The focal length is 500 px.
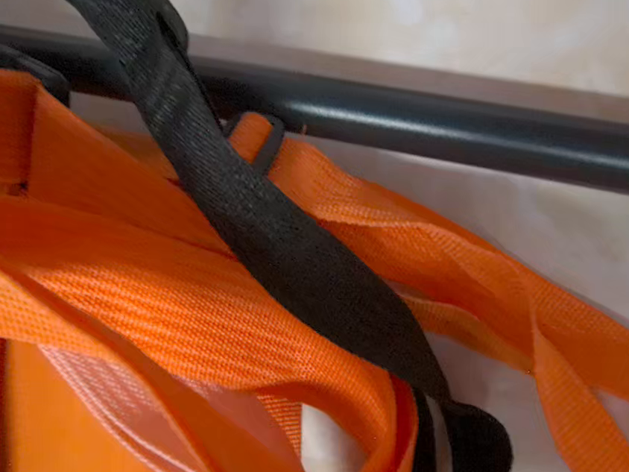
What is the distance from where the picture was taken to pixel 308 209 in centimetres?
15.2

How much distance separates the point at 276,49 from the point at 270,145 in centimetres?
6.8

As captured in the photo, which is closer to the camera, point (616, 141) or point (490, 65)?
point (616, 141)

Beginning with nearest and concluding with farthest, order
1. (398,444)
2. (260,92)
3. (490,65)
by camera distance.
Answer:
(398,444), (260,92), (490,65)

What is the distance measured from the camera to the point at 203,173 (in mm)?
144

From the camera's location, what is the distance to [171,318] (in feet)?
0.442

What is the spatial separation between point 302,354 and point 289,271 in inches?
0.88

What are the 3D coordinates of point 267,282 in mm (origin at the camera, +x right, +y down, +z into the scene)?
(-13, 12, 140)

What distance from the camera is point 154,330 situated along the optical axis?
0.134 m

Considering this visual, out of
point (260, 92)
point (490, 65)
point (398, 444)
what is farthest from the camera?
point (490, 65)

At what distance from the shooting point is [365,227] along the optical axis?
0.485ft

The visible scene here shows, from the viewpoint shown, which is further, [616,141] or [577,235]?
[577,235]

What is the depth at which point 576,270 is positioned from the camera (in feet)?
0.557

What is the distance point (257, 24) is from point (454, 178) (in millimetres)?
102

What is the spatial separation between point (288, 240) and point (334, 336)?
0.028 metres

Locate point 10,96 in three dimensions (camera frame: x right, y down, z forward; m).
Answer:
(-0.096, -0.041, 0.162)

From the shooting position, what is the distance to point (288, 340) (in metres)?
0.139

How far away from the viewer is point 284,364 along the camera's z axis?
0.140 metres

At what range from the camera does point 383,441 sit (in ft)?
0.430

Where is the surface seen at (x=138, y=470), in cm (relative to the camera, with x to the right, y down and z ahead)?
(-5.8, 7.2, 16.1)

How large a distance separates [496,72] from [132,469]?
0.183 metres

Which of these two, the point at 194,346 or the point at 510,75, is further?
the point at 510,75

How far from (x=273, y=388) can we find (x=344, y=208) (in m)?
0.054
